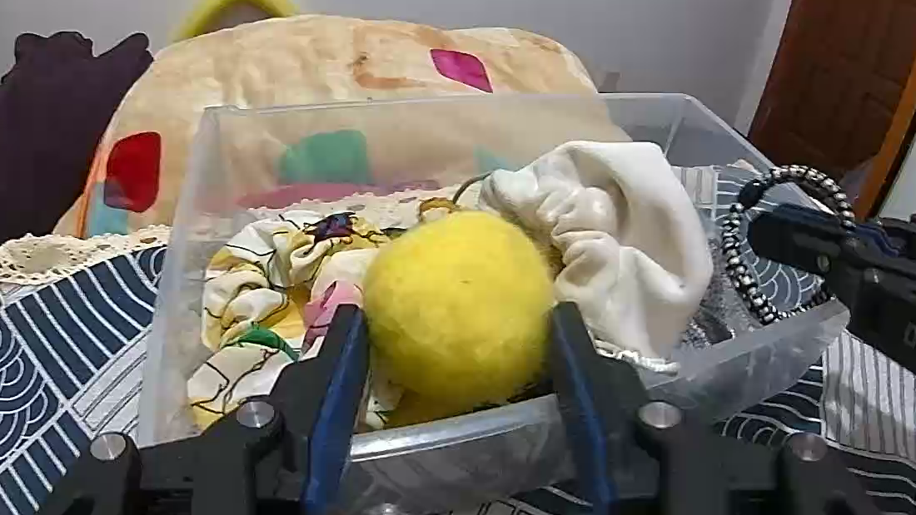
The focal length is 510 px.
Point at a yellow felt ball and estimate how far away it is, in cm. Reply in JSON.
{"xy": [457, 295], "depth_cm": 10.8}
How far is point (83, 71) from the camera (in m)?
0.549
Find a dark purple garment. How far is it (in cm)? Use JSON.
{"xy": [50, 111], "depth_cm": 47.1}
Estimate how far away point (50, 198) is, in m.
0.435
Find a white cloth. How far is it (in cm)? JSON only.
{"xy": [614, 209], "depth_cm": 14.9}
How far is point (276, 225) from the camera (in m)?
0.161
